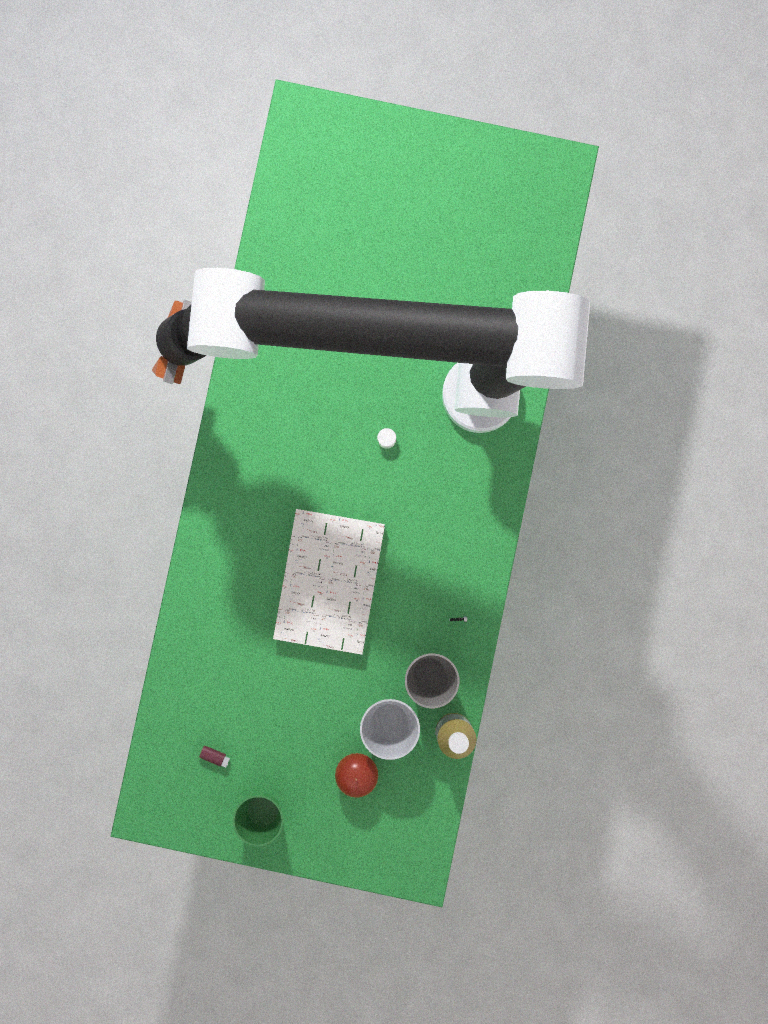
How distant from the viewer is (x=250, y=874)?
2.60 meters

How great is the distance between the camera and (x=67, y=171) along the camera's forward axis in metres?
2.67

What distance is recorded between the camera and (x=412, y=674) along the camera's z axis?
76.84 inches

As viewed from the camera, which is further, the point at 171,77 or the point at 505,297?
the point at 171,77

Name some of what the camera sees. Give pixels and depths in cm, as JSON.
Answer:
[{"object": "cup", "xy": [258, 819], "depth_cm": 195.5}]

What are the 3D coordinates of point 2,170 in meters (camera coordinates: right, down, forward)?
(-0.828, -0.742, 2.671)

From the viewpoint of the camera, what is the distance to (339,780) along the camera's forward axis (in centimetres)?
191.0

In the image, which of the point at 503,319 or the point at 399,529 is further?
the point at 399,529

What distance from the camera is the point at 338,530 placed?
76.85 inches

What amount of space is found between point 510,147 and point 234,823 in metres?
1.16

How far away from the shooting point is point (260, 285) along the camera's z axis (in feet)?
5.29

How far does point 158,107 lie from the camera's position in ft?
8.79

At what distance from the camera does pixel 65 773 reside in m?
2.61

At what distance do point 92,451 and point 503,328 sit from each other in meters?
1.40

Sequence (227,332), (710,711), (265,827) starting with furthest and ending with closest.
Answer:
1. (710,711)
2. (265,827)
3. (227,332)

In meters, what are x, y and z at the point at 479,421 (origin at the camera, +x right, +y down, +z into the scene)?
(0.152, -0.144, 1.952)

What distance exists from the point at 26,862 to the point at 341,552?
1.17 m

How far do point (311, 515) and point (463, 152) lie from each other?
2.110ft
